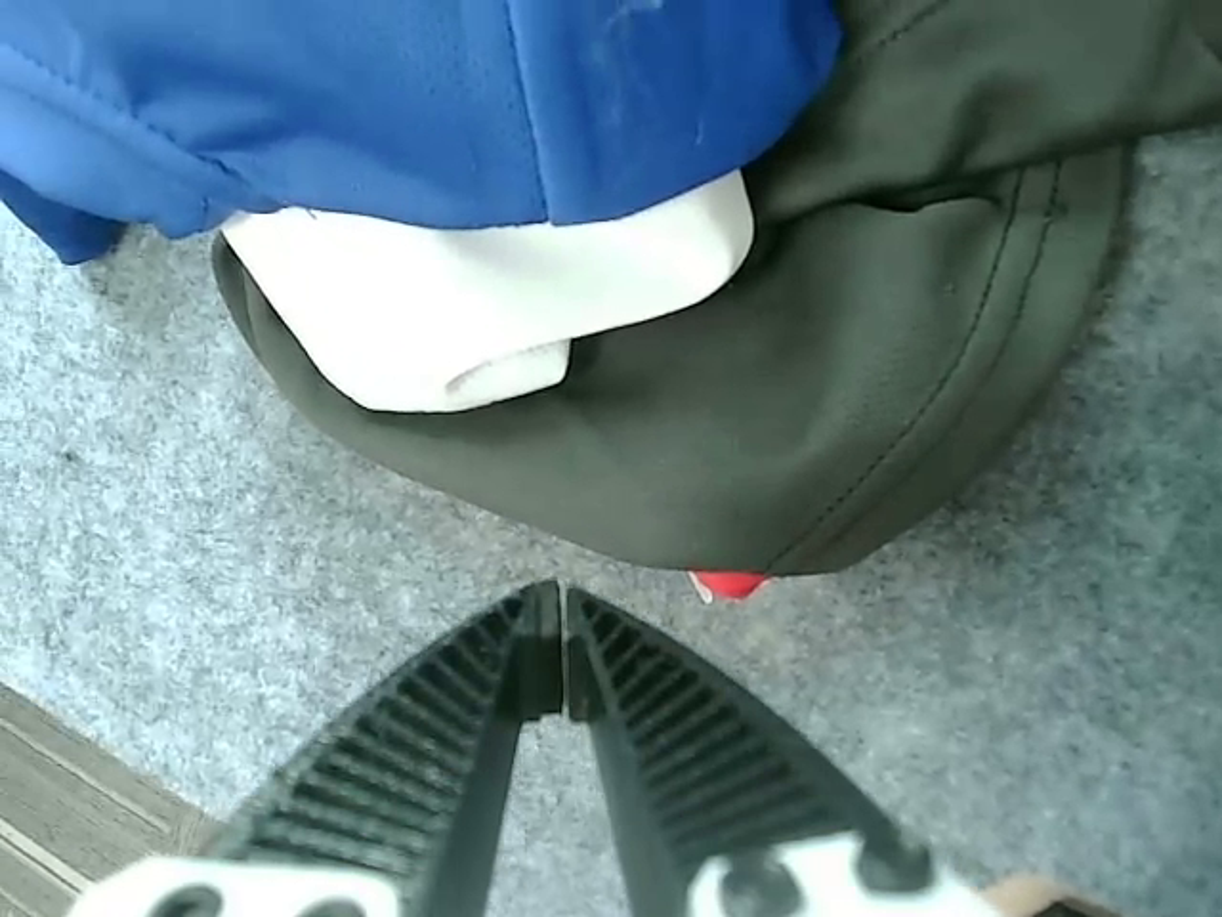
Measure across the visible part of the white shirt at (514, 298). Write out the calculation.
Physical span ~ 8.4 cm
Edge pixels: (281, 318), (728, 280)
Span in pixels = sqrt((728 - 281)**2 + (318 - 280)**2) = 449 px
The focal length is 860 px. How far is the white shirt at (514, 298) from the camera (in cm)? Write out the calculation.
Distance from the camera = focal length * physical span / span in pixels = 860 * 8.4 / 449 = 16.1 cm
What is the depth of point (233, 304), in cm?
17.7
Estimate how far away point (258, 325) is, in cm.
17.5
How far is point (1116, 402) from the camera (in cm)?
16.9
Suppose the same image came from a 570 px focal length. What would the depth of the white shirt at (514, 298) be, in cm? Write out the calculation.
Distance from the camera = focal length * physical span / span in pixels = 570 * 8.4 / 449 = 10.7 cm
